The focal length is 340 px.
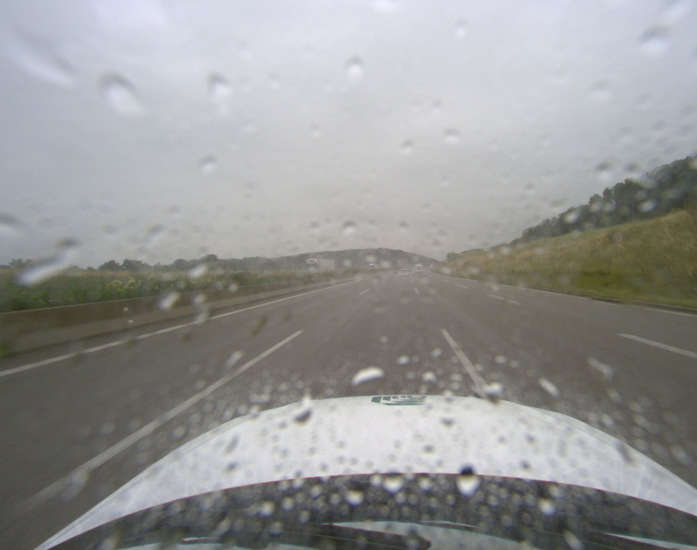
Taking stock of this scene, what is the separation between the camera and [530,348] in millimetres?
5983

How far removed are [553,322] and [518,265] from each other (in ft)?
115

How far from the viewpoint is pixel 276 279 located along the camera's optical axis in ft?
74.1

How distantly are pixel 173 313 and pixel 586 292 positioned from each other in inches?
730

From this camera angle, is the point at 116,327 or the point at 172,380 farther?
the point at 116,327

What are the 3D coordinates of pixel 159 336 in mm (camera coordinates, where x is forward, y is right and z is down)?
(9099, -4519, 1483)

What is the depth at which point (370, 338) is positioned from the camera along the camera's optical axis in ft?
25.2

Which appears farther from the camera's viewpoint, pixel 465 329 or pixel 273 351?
pixel 465 329

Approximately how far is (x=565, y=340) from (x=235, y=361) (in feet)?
20.8

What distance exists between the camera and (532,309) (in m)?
11.2

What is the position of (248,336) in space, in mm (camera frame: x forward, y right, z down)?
(8491, -2283, 1436)

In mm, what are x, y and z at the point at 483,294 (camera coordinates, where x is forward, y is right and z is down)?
(17652, 7375, 1067)

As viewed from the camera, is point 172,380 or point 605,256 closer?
point 172,380

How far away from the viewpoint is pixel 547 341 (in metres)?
6.41

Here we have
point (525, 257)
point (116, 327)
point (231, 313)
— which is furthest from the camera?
point (525, 257)

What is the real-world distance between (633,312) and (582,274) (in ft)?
53.9

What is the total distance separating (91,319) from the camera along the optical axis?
9.15 meters

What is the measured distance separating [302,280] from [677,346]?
921 inches

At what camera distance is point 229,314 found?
1317 cm

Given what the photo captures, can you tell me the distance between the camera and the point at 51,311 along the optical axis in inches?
329

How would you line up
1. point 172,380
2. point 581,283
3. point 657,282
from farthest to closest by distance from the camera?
point 581,283, point 657,282, point 172,380

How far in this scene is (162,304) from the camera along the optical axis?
37.5 ft

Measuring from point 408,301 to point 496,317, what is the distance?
599 centimetres
